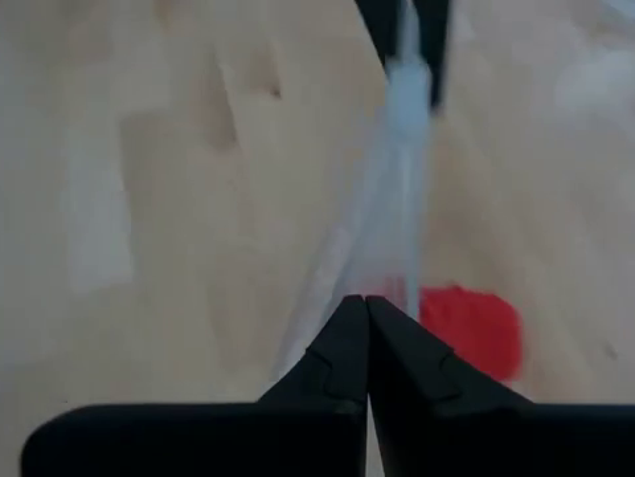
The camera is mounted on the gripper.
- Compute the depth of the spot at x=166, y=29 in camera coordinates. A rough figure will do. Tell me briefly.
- Around 0.37 m.
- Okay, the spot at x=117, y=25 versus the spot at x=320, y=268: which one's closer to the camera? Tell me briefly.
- The spot at x=320, y=268, it seems.
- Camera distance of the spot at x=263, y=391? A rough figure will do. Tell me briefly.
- It's about 0.25 m away.
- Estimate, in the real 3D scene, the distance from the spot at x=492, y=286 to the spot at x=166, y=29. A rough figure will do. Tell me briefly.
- approx 0.34 m
